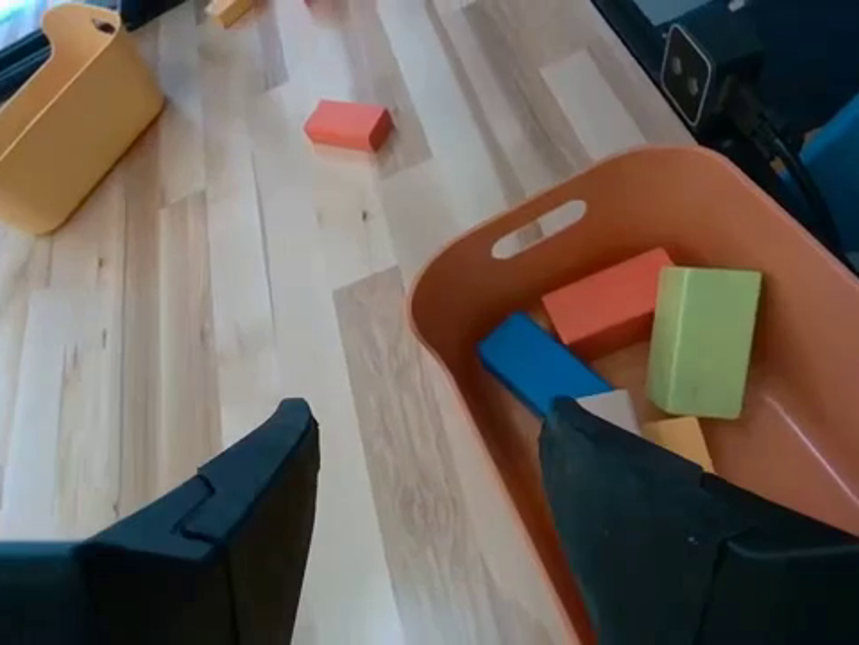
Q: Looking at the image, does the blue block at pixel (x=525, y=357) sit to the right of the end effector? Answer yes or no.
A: Yes.
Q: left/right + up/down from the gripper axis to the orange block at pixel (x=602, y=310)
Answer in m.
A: 0.096 m right, then 0.029 m down.
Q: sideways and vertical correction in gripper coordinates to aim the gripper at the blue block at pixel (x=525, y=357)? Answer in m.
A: 0.060 m right, then 0.051 m down.
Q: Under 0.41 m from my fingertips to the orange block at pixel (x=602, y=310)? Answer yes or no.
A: Yes.
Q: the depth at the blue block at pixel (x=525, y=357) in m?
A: 0.273 m.
